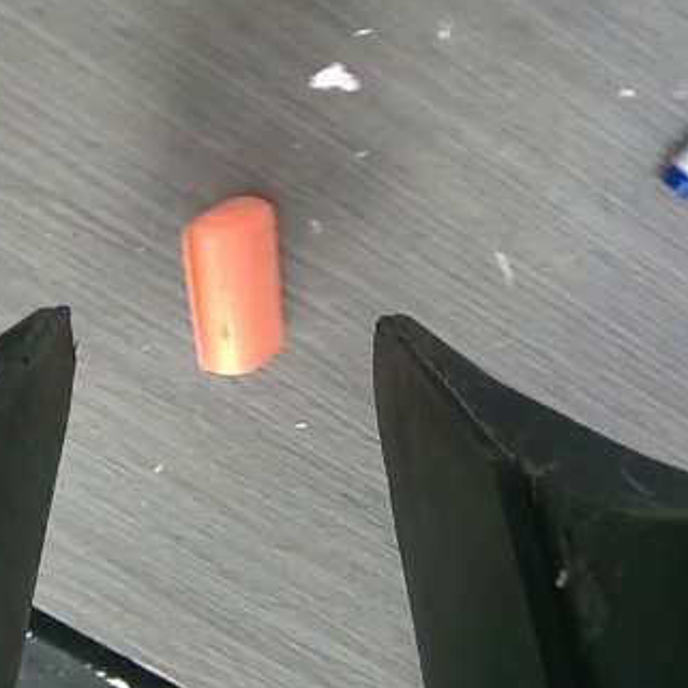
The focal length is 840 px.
To widen the gap between the orange cap @ (232, 238) and the blue cap @ (676, 178) by nudging only the blue cap @ (676, 178), which side of the blue cap @ (676, 178) do you touch, right or left, in the camera's view?
a) right
b) left
=> b
A crop window starts centred on the image; to move it farther from the blue cap @ (676, 178), should it slide left or right?
a) right
b) left
=> b
